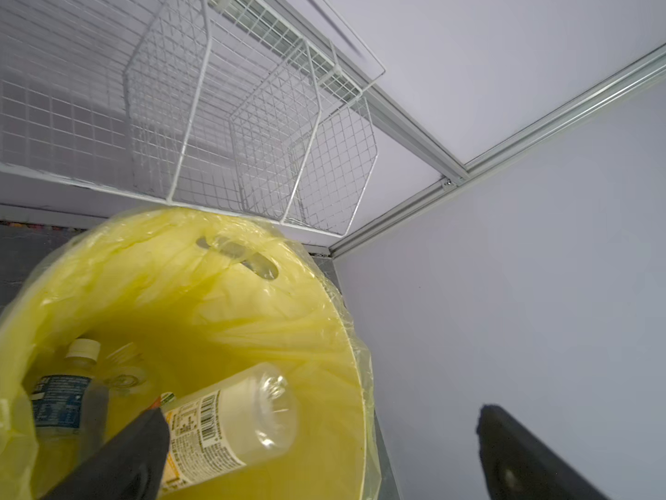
Of the two, the spot at pixel column 169, row 200 and the spot at pixel column 45, row 241, the farther is the spot at pixel column 45, row 241.
The spot at pixel column 589, row 216 lies at a distance from the spot at pixel column 169, row 200 of about 68.0 cm.
Between the spot at pixel column 429, row 446 and the spot at pixel column 589, row 216, the greater distance from the camera belongs to the spot at pixel column 429, row 446.
